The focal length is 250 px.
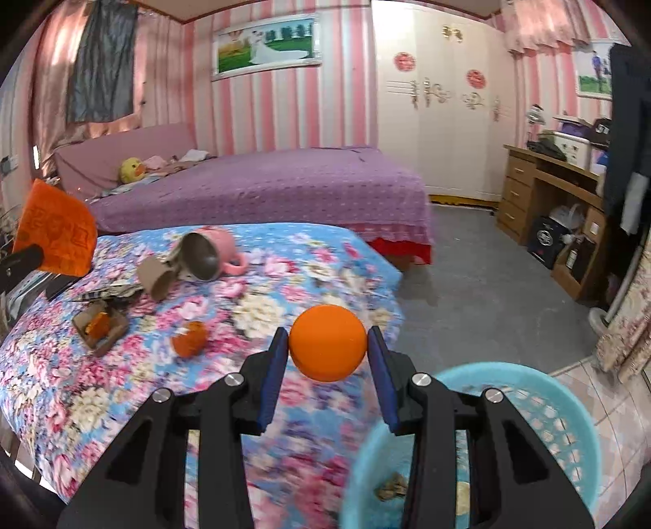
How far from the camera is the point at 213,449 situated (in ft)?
0.15

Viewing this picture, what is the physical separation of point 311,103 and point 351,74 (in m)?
0.58

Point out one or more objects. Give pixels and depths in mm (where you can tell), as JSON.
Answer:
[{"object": "cardboard tube", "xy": [157, 279], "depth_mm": 281}, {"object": "orange ball", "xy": [328, 344], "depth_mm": 114}, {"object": "flowered bed", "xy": [122, 366], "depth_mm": 197}, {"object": "blue basket", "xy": [570, 411]}, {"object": "pink mug", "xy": [212, 252]}]

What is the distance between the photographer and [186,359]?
0.22 meters

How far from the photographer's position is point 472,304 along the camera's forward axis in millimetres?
1009

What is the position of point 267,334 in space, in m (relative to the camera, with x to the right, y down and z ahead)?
(-0.060, 0.069, 0.249)

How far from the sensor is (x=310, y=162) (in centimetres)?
138.2

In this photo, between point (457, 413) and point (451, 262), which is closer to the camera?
point (457, 413)

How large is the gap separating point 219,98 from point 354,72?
161.9 cm

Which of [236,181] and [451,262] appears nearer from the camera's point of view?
[236,181]

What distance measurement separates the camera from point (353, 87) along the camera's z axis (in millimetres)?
2262

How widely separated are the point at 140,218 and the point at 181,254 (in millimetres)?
1047

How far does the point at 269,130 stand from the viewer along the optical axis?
2557mm

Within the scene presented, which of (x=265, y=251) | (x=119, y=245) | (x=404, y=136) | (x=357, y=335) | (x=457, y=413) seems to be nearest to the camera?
(x=457, y=413)

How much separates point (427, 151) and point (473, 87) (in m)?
0.91

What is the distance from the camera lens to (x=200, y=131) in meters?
2.53

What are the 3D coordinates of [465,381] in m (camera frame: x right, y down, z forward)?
(0.131, 0.108, 0.192)

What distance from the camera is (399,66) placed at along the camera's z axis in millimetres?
1649
